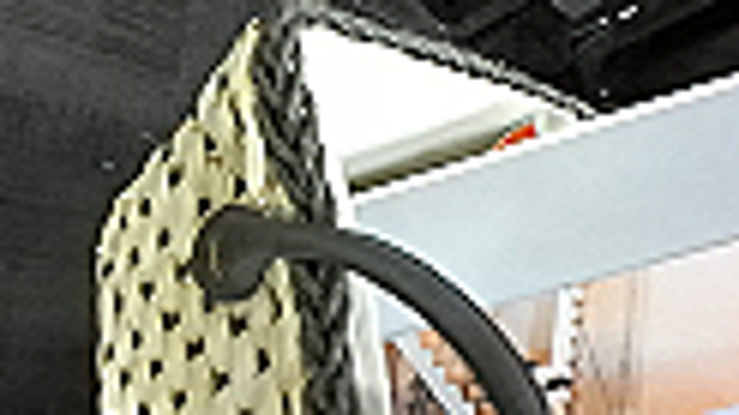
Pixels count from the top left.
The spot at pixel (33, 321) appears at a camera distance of 63cm.
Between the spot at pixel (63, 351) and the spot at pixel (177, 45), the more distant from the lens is the spot at pixel (177, 45).
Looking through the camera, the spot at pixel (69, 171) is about 69cm away.
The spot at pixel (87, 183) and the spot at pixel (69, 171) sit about 2cm from each other.
